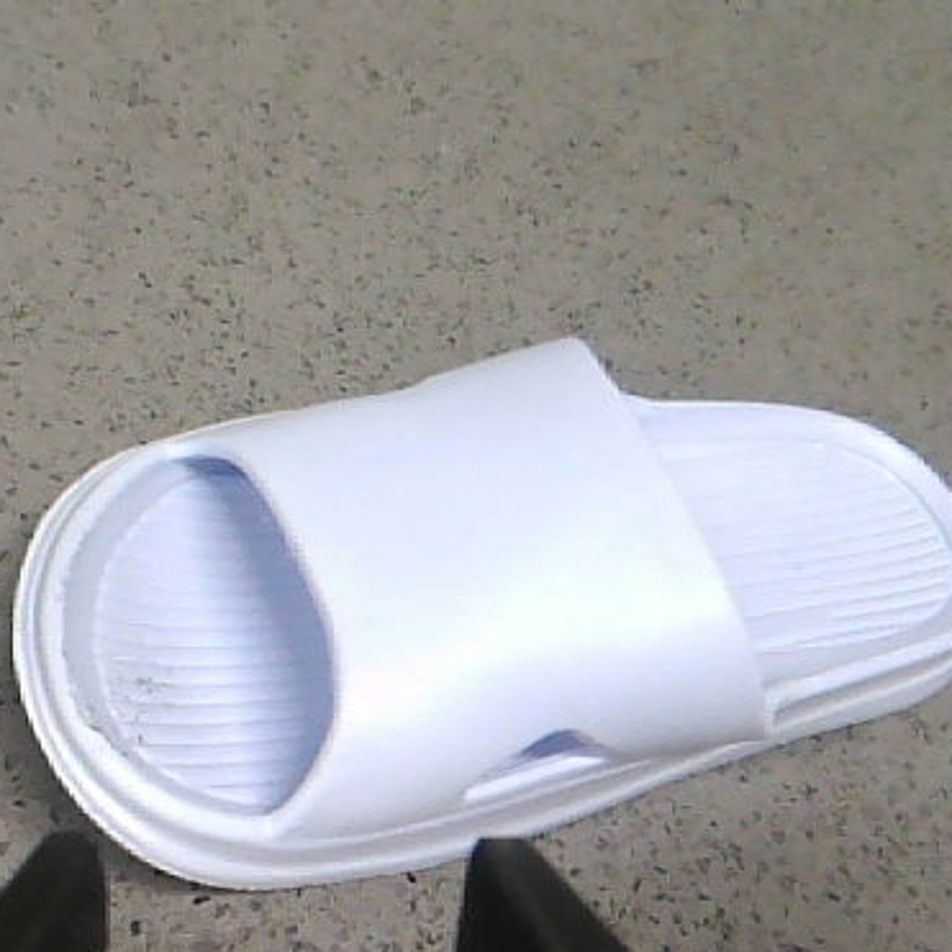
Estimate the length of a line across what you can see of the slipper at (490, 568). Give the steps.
True span ≈ 9.1 cm
Opposite edges: (443, 375), (554, 823)
Span in pixels = sqrt((554 - 443)^2 + (823 - 375)^2) = 462 px
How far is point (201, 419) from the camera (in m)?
0.285
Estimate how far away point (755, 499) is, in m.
0.296
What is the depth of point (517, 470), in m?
0.237
